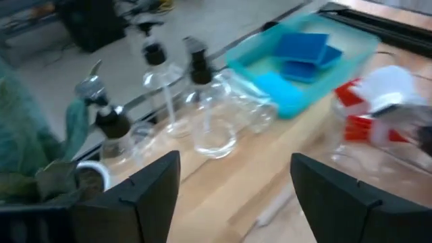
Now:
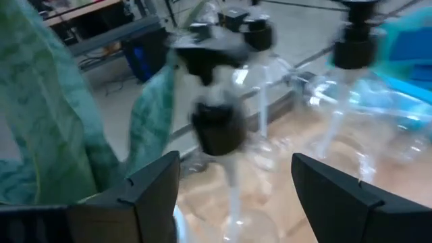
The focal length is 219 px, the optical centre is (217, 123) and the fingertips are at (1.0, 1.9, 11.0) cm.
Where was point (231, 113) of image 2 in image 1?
[119, 118]
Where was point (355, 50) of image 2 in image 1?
[200, 76]
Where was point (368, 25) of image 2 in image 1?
[205, 61]
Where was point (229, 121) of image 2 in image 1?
[117, 121]
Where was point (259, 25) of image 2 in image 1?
[154, 49]
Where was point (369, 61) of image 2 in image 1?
[210, 81]
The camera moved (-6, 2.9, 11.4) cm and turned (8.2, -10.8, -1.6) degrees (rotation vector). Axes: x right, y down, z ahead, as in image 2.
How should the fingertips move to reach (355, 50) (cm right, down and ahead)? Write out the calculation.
Same point in image 1: (200, 76)
Lens distortion: small
Without the rotation = (200, 76) rotated by (-8.2, 10.8, 1.6) degrees = (242, 108)
Disparity in x = 242 - 355 = -113 px
Pixels from centre = 242 - 217 = 25 px
Depth = (focal length * move right - pixels from centre * move ahead) / disparity = (219 * (-6) - 25 * 11.4) / (-113) = (-1314 - 285) / (-113) = -1599 / (-113) = 14.2 cm
Right of the camera = (x - centre x) * depth / focal length = (355 - 217) * 14.2 / 219 = 8.9 cm
Down from the camera = (y - centre y) * depth / focal length = (50 - 123) * 14.2 / 219 = -4.7 cm
From the fingertips = (right, down, depth) - fingertips = (8.9, -4.7, 14.2) - (1.0, 1.9, 11.0) = (7.9, -6.6, 3.2) cm
Between the fingers? no
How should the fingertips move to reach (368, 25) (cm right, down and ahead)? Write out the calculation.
Same point in image 1: (205, 61)
Lens distortion: small
Without the rotation = (205, 61) rotated by (-8.2, 10.8, 1.6) degrees = (248, 94)
Disparity in x = 248 - 368 = -120 px
Pixels from centre = 248 - 217 = 31 px
Depth = (focal length * move right - pixels from centre * move ahead) / disparity = (219 * (-6) - 31 * 11.4) / (-120) = (-1314 - 353.4) / (-120) = -1667.4 / (-120) = 13.9 cm
Right of the camera = (x - centre x) * depth / focal length = (368 - 217) * 13.9 / 219 = 9.6 cm
Down from the camera = (y - centre y) * depth / focal length = (25 - 123) * 13.9 / 219 = -6.2 cm
From the fingertips = (right, down, depth) - fingertips = (9.6, -6.2, 13.9) - (1.0, 1.9, 11.0) = (8.6, -8.1, 2.9) cm
Between the fingers? no
